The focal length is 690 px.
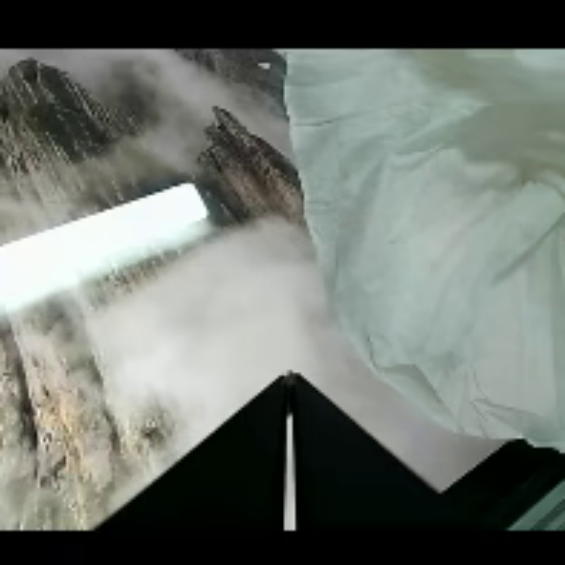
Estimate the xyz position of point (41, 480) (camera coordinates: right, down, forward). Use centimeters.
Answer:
(-18.2, 15.0, 51.3)

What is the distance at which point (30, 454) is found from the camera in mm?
517

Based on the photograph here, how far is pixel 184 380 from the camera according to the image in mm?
587

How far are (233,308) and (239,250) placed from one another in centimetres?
5.7

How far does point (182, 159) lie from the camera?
658mm

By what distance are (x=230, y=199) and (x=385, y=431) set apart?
0.264 m

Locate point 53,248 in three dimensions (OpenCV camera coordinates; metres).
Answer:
(-0.193, -0.029, 0.578)

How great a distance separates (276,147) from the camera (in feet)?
2.310

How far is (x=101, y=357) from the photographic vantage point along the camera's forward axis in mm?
565

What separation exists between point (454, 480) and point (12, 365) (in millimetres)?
412

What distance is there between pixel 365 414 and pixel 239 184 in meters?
0.250

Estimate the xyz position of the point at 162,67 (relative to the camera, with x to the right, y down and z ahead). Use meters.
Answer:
(-0.119, -0.213, 0.684)

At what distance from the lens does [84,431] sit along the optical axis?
0.539 m

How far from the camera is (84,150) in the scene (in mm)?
622

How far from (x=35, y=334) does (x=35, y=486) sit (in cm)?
11.9

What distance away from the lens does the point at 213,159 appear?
67.1 cm

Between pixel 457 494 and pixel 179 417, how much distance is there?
0.277 meters

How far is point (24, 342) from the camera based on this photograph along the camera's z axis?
0.543 meters
